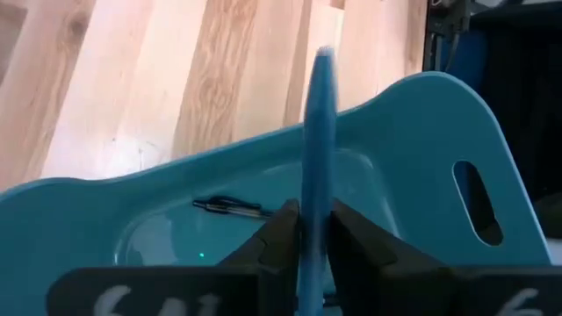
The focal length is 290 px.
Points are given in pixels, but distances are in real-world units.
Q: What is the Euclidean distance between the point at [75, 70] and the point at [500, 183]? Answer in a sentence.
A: distance from the point at [75, 70] to the point at [500, 183] is roughly 323 mm
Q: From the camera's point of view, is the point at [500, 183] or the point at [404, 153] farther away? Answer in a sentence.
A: Looking at the point at [404, 153] and the point at [500, 183], the one further back is the point at [404, 153].
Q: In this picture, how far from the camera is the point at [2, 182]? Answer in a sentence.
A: From the lens, the point at [2, 182] is about 210 mm away.
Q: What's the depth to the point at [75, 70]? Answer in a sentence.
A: The point at [75, 70] appears at a camera distance of 231 mm.
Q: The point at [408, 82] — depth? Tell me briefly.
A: The depth of the point at [408, 82] is 171 mm.
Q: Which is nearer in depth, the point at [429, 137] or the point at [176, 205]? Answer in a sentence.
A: Of the point at [429, 137] and the point at [176, 205], the camera is closer to the point at [429, 137].
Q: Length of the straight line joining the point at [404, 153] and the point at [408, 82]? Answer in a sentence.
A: The actual distance between the point at [404, 153] and the point at [408, 82] is close to 75 mm.
